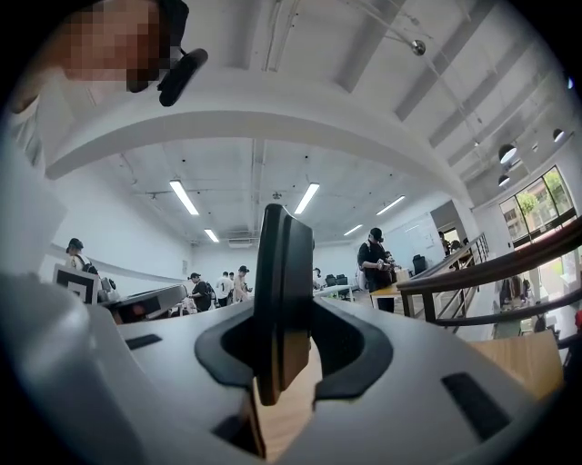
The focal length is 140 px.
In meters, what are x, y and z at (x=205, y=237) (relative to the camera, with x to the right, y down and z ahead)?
(-3.959, 0.288, 5.497)

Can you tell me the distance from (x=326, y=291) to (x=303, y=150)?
372.3cm

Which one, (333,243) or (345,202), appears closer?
(345,202)

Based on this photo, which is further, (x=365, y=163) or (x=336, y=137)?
(x=365, y=163)

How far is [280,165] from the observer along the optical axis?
3.099 metres

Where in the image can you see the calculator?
(283,281)

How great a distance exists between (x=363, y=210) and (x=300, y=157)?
4.176 meters

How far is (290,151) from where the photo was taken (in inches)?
108.01

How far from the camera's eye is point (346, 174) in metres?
3.661

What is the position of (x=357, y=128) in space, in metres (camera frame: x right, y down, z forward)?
(0.582, -0.938, 1.018)

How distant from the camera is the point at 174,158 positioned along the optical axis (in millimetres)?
2048

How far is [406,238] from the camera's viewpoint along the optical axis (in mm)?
4550

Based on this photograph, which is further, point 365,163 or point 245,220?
point 245,220

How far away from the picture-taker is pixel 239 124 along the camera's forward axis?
0.777m

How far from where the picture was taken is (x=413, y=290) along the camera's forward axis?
0.584 meters

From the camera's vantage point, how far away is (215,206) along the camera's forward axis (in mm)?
3789

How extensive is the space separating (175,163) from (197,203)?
1504mm

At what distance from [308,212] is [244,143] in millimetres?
3646
